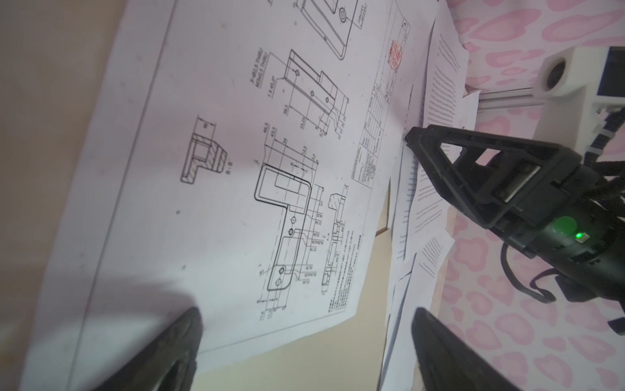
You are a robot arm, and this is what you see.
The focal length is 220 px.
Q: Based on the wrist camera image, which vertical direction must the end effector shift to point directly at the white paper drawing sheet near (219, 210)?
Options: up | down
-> up
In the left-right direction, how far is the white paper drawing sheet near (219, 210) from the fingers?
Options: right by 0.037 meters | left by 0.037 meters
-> left by 0.037 meters
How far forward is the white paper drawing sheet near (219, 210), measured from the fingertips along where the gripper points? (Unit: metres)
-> 0.024 meters
